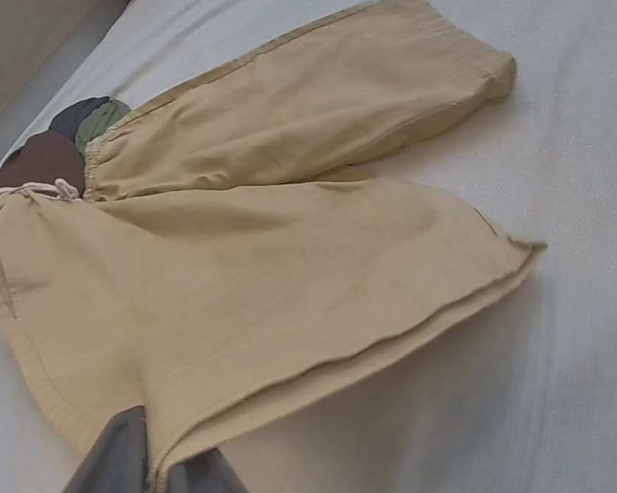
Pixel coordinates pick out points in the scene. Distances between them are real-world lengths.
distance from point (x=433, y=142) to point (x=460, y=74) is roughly 5.8 cm
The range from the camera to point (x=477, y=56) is 29.1 cm.
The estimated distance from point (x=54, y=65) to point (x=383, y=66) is 106.6 cm.
